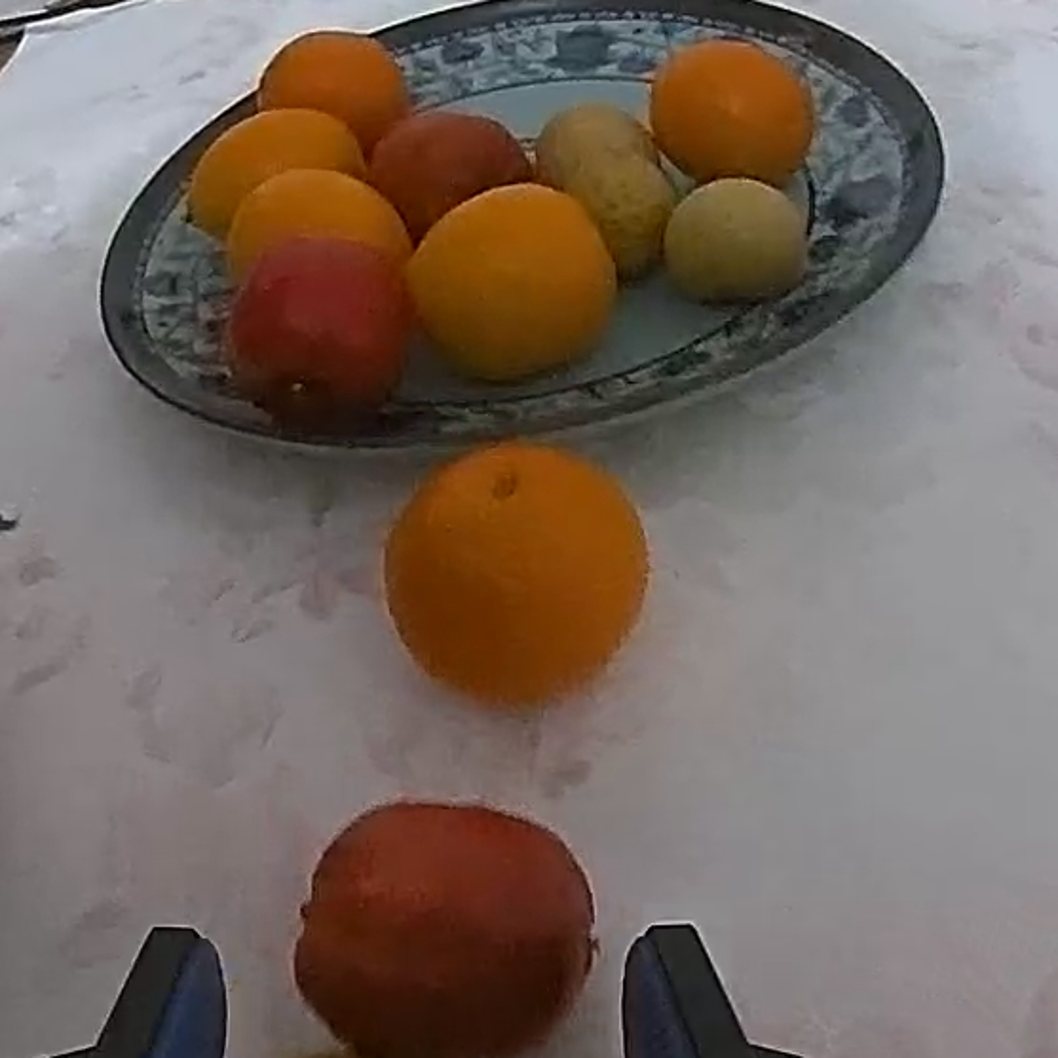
[INFO] depth of the orange at pixel (517, 568): 0.148 metres
[INFO] the orange at pixel (517, 568) width: 0.034 metres
[INFO] depth of the plate: 0.273 metres
